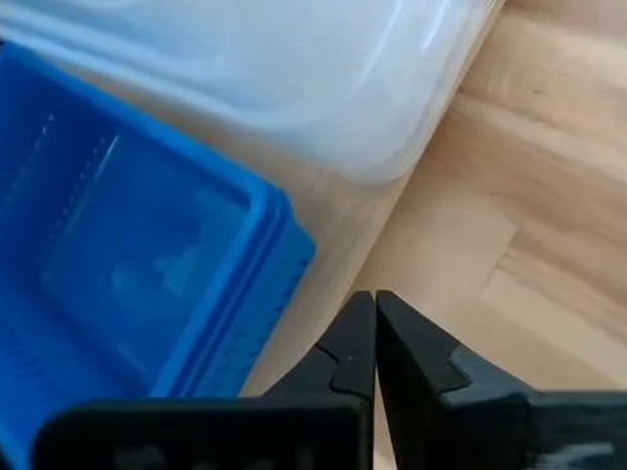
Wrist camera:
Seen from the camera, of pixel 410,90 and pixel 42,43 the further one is pixel 42,43.
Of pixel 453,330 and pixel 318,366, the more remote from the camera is pixel 453,330.
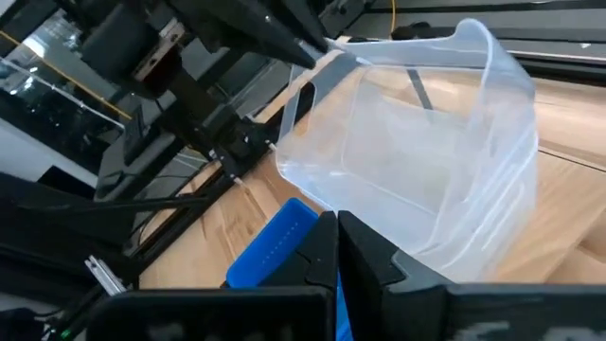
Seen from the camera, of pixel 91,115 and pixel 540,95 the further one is pixel 91,115.
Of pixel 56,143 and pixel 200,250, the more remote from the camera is pixel 56,143.
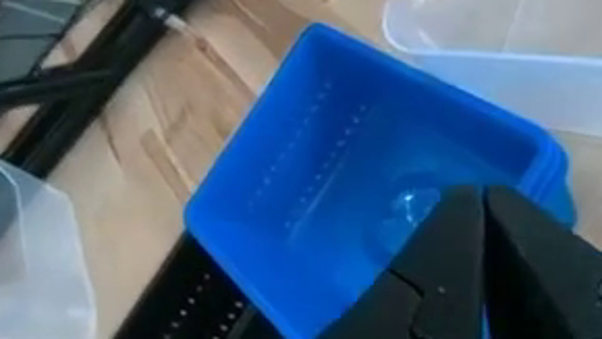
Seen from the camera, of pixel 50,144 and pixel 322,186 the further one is pixel 50,144.
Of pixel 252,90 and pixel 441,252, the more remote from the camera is pixel 252,90.
